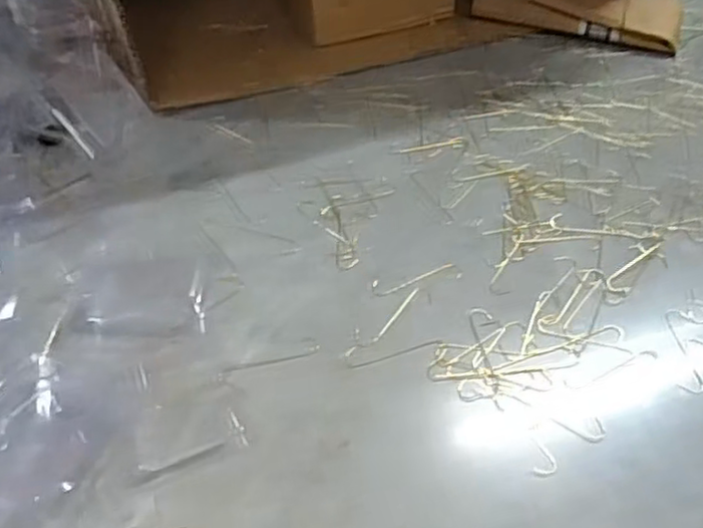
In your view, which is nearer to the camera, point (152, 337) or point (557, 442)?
point (557, 442)

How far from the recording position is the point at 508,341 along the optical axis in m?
0.436

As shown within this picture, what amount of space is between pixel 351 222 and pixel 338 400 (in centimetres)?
15.5

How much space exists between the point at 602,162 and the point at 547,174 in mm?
51

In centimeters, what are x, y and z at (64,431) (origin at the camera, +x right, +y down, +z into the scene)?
(-16.2, 9.4, 39.1)

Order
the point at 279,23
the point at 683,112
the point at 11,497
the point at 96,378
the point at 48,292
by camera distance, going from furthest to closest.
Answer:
1. the point at 279,23
2. the point at 683,112
3. the point at 48,292
4. the point at 96,378
5. the point at 11,497

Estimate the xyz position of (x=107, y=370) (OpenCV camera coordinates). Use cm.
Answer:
(-14.7, 6.5, 42.1)

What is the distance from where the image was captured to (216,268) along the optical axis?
0.485 metres

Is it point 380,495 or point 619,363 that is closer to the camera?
point 380,495

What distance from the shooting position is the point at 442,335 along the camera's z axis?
43.8cm

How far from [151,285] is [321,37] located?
32.3cm

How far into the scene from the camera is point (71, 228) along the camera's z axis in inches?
19.88

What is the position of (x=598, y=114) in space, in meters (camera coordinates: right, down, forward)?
(0.218, -0.132, 0.617)

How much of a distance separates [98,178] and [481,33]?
397mm

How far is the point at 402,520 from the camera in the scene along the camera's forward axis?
359 millimetres

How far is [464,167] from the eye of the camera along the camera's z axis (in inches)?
21.99

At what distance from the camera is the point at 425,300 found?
1.511 feet

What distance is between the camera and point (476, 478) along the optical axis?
0.372m

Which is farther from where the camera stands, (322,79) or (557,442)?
(322,79)

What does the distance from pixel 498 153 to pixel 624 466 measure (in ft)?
0.924

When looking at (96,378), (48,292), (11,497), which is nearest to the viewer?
(11,497)

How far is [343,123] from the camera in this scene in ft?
1.989

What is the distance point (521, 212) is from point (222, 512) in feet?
1.002
